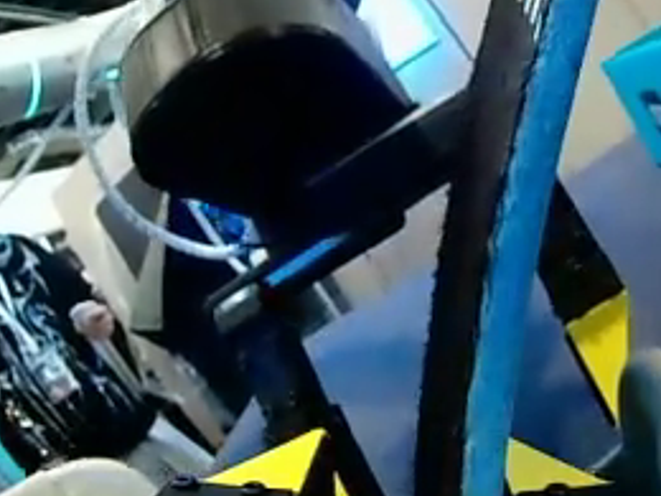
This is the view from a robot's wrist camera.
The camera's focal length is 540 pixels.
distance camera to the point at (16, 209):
272.9 centimeters
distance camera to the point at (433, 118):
16.0 centimeters
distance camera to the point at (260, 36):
11.6 centimeters
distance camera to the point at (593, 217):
54.3 centimeters
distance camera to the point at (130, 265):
249.3 centimeters
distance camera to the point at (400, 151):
16.4 centimeters
